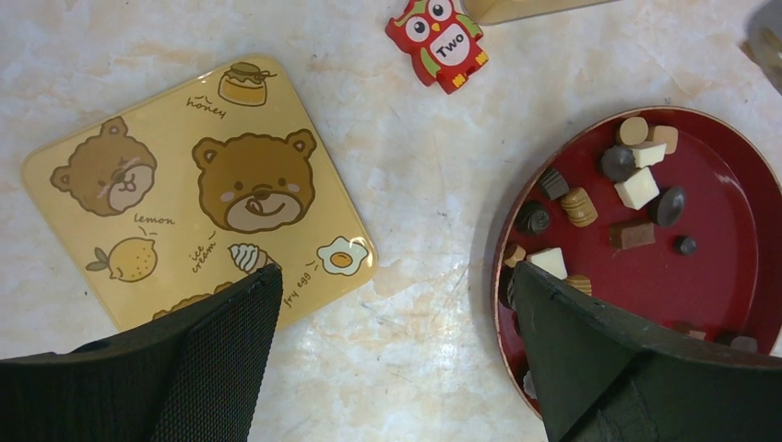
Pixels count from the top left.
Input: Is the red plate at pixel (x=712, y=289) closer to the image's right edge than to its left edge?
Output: yes
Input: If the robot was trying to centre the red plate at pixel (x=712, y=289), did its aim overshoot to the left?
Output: yes
